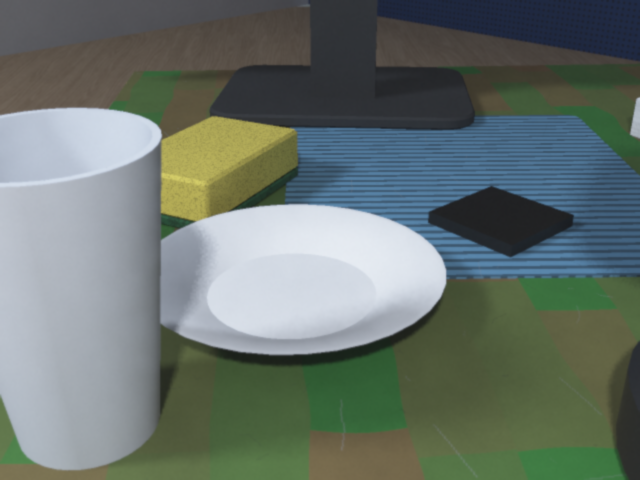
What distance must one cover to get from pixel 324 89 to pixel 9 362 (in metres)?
0.456

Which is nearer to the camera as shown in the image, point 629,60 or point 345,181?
point 345,181

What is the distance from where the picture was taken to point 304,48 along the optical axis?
371.3cm

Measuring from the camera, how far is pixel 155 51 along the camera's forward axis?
144.51 inches

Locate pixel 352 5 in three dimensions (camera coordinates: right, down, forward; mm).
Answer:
(27, -191, 631)

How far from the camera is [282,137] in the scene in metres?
0.502

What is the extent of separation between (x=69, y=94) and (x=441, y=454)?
2979 millimetres

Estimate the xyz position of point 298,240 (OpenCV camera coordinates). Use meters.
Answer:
(-0.012, 0.000, 0.422)

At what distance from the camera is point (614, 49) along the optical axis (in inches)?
138.24

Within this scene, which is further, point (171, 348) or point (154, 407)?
point (171, 348)

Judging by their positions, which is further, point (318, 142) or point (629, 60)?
point (629, 60)

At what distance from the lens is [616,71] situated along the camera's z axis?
2.582 feet

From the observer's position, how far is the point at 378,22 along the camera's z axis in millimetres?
4288

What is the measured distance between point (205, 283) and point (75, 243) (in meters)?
0.156

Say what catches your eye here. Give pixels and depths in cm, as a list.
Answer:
- monitor (346, 82): 66.0 cm
- plate (296, 279): 39.2 cm

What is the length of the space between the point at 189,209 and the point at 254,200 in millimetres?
52

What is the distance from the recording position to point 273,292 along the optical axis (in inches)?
14.96

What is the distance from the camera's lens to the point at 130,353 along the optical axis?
0.265 meters
